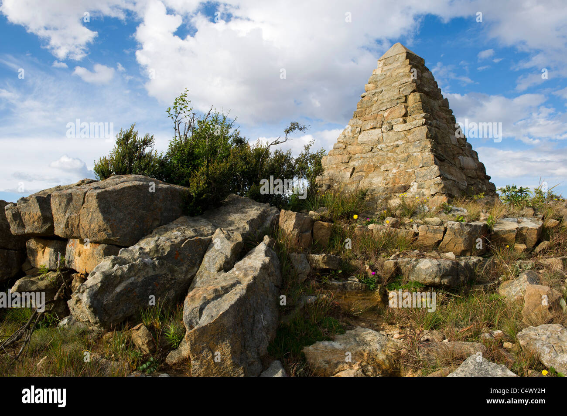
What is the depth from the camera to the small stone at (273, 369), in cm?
427.3
